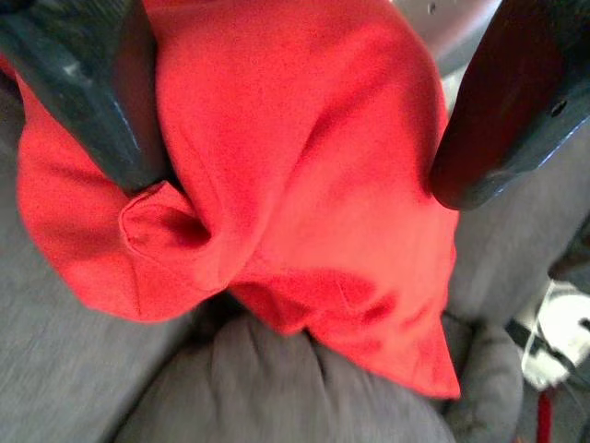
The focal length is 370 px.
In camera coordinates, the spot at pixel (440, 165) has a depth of 0.090 metres.
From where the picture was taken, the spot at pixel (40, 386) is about 0.152 metres away.
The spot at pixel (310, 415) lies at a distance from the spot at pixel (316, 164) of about 0.148 metres.
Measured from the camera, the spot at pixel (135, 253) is 0.085 metres away.
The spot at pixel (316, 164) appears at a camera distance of 0.085 metres.
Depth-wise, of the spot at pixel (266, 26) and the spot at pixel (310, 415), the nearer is the spot at pixel (266, 26).
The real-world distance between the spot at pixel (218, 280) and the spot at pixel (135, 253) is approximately 0.020 metres.
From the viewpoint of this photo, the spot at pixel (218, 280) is 0.090 metres away.
